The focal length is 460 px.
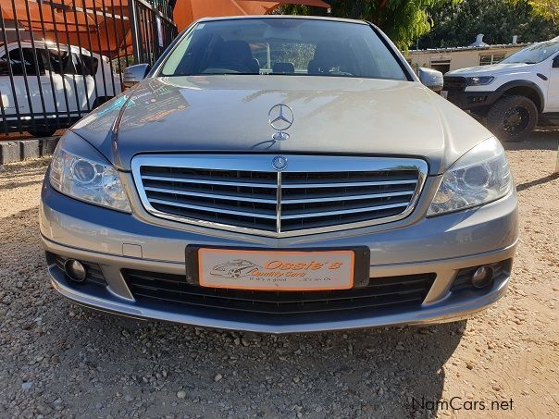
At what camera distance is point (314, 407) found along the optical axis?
168cm

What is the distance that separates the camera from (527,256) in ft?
9.89

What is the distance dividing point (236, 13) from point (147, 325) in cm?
895

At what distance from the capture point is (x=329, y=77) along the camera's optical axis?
2678 mm

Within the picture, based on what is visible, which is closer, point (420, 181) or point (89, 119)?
point (420, 181)

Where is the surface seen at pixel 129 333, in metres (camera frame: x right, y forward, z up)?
(-0.67, 2.07, -0.55)

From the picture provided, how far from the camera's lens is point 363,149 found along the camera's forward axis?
1642 millimetres

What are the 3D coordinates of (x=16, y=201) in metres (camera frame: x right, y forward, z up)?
(-2.23, 3.93, 0.07)

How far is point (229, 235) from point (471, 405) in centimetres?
109

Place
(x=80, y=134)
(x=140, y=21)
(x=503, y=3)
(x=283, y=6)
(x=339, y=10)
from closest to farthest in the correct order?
(x=80, y=134)
(x=140, y=21)
(x=339, y=10)
(x=283, y=6)
(x=503, y=3)

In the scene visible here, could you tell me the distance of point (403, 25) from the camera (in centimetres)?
947

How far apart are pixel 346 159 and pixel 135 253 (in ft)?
2.62

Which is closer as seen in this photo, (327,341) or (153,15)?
(327,341)

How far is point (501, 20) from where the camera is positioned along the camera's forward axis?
31328 millimetres

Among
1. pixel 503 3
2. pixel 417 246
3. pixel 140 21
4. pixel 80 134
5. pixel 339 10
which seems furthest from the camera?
pixel 503 3

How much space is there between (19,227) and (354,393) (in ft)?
8.95

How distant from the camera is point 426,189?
1.64 metres

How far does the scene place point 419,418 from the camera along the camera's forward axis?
1640mm

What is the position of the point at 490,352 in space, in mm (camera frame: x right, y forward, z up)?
(919, 2020, -623)

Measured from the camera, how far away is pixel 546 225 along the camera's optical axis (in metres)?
3.58

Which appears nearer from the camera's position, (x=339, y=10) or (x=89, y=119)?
(x=89, y=119)

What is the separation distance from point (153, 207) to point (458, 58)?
75.2 feet

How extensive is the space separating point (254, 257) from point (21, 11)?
7.98 m
